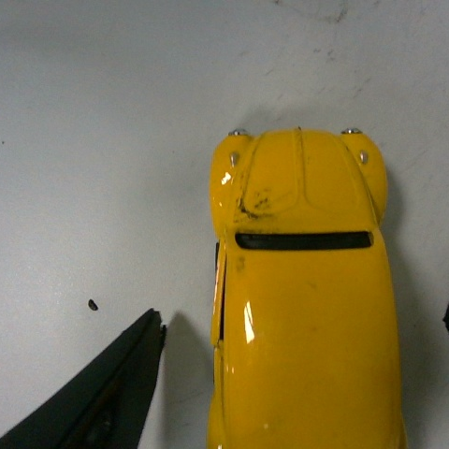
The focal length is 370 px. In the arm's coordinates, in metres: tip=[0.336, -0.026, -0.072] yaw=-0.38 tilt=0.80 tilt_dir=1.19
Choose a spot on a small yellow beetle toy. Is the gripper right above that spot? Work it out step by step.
Small yellow beetle toy: pixel (305, 327)
Spot straight below the gripper: (287, 312)
Error right in the image ≈ 0.002 m
Error up in the image ≈ -0.005 m
Image right, in the arm's axes = (cos(yaw), sin(yaw)) = (cos(-0.38), sin(-0.38)) = (0.929, -0.371)
Image up, in the arm's axes = (-sin(yaw), cos(yaw)) = (0.371, 0.929)
Move = error right × image right + error up × image up = 0.002 × (0.929, -0.371) + (-0.005) × (0.371, 0.929) = (0.000, -0.005) m
Goal = tip + move = (0.336, -0.026) + (0.000, -0.005) = (0.336, -0.031) m
Length of the move = √(0.000² + (-0.005)²) = 0.005 m
Lined up (within 0.02 m)? 0.005 < 0.02, so yes
